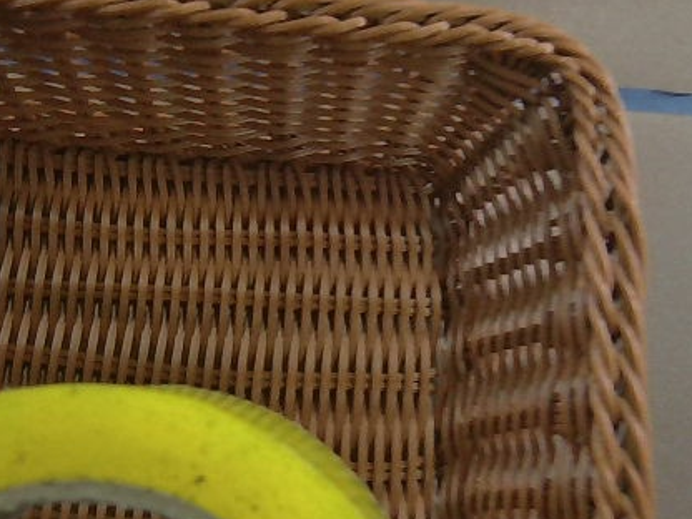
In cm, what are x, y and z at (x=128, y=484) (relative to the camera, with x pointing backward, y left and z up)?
(-11.1, 3.1, -3.2)

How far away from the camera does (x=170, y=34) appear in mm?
217

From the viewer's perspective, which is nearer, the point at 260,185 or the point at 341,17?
the point at 341,17

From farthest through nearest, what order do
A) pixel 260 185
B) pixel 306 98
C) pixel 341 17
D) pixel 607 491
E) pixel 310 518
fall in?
pixel 260 185
pixel 306 98
pixel 341 17
pixel 607 491
pixel 310 518

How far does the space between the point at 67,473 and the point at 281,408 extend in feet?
0.449

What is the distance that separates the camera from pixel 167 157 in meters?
0.256

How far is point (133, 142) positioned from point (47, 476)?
0.521 ft

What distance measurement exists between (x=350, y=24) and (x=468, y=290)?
0.297 ft

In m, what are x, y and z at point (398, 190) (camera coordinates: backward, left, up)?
(-0.262, -0.018, 0.023)

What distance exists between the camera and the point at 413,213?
260 millimetres

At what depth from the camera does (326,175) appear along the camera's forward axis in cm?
26.1

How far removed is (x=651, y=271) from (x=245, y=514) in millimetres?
214

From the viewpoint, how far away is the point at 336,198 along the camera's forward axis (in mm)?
259

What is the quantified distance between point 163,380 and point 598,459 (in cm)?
12.9

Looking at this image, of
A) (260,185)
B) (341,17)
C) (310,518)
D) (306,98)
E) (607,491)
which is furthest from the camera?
(260,185)

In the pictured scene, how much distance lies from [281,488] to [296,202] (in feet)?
0.518

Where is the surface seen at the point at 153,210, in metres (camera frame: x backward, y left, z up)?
(-0.252, 0.063, 0.016)

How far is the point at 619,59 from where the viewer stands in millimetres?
299

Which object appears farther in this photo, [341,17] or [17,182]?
[17,182]

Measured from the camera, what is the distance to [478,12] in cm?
21.6

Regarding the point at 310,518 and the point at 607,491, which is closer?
the point at 310,518

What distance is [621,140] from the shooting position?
214 mm

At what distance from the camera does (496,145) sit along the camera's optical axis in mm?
240
